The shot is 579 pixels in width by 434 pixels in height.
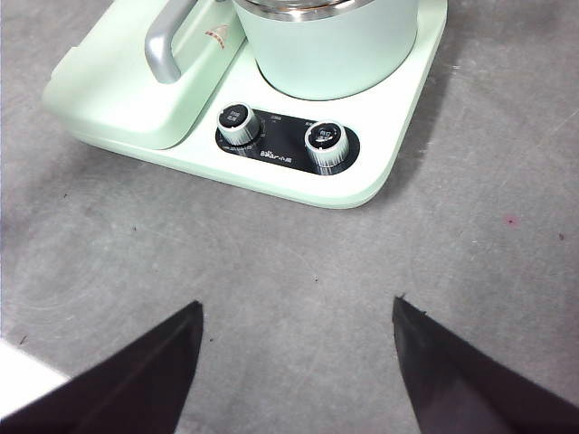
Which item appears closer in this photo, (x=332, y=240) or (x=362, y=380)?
(x=362, y=380)

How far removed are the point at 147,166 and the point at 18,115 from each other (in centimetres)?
24.2

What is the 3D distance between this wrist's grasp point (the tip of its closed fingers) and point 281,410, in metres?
0.217

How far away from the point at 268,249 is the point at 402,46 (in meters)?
0.211

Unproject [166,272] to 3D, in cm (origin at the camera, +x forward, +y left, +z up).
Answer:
(38.4, 12.3, -5.4)

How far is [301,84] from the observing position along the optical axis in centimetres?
35.2

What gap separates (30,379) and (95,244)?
0.435 ft

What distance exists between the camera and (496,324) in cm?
30.1

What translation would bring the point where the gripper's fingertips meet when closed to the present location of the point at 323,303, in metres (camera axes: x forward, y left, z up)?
(0.213, -0.021, -0.043)

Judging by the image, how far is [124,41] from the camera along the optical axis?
413mm

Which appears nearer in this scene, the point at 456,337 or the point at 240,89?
the point at 456,337

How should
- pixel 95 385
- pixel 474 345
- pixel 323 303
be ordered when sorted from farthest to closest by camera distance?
pixel 323 303, pixel 474 345, pixel 95 385

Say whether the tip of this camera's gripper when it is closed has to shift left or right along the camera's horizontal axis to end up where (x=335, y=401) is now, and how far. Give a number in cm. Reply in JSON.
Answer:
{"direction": "right", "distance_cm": 2.7}

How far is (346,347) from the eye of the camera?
31.6cm

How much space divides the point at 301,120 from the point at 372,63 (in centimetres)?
7.4

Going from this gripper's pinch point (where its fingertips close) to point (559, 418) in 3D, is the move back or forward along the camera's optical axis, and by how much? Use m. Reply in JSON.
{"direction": "back", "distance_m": 0.057}

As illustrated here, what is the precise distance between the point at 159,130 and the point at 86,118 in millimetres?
81

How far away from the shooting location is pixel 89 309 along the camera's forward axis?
38.4cm

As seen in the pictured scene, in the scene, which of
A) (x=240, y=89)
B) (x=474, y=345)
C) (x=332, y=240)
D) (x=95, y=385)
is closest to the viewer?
(x=95, y=385)

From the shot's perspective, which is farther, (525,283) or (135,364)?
(525,283)

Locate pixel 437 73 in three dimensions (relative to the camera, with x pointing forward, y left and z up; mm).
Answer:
(420, -144, 146)

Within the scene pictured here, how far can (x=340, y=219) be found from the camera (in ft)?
1.210

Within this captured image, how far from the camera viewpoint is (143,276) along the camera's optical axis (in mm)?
387

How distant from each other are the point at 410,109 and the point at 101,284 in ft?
1.073

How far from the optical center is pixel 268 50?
33.5cm

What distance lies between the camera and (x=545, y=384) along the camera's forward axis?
276 millimetres

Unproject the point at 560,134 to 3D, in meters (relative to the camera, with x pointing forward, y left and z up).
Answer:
(0.358, -0.231, 0.071)
